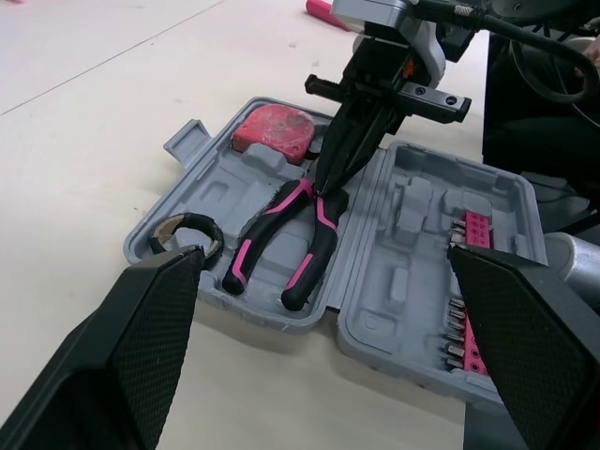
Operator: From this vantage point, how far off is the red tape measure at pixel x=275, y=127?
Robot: approx. 30.5 cm
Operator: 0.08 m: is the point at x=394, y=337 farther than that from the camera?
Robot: yep
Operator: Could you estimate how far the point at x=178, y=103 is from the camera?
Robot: approx. 35.0 cm
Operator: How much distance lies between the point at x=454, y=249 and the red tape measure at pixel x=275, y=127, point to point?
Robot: approx. 23.2 cm
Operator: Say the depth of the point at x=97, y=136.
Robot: approx. 30.4 cm
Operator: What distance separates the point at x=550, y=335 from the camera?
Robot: approx. 6.3 cm
